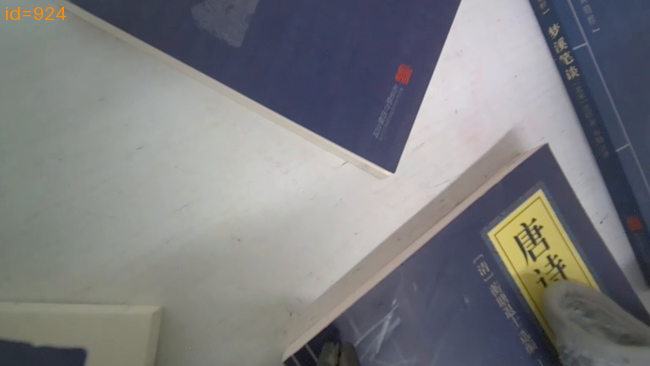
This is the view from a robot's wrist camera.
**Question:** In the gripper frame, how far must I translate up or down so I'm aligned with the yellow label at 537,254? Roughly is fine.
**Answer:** 2 cm up

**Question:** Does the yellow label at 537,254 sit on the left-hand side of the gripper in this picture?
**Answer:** No

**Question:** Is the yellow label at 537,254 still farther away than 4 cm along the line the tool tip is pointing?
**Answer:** No

